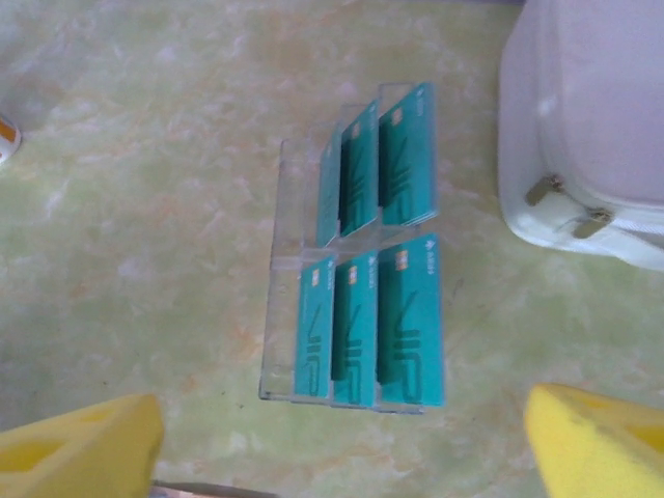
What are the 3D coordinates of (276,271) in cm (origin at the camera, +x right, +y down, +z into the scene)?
(-4.7, 1.7, 32.6)

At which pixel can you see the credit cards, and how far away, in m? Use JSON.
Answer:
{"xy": [372, 310], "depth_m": 0.221}

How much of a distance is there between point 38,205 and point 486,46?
43.8cm

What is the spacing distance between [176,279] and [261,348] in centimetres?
9.0

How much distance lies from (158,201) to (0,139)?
153 mm

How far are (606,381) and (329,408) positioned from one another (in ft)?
0.666

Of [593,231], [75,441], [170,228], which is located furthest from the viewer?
[170,228]

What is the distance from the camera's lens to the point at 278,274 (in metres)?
0.325

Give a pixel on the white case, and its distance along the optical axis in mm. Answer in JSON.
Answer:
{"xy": [591, 125], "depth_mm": 253}

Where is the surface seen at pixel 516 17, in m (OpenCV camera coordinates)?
(0.180, -0.231, 0.397)

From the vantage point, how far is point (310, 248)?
0.330m

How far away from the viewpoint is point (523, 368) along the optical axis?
296 mm

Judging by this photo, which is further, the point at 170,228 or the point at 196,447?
the point at 170,228

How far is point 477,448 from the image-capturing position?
0.922ft

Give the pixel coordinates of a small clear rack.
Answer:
(277, 302)

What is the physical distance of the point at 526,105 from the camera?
29.9 centimetres

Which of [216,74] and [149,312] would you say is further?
[216,74]

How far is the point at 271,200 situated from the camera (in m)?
0.345

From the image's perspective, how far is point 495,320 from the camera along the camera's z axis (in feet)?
1.010

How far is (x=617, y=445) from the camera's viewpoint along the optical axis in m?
0.064
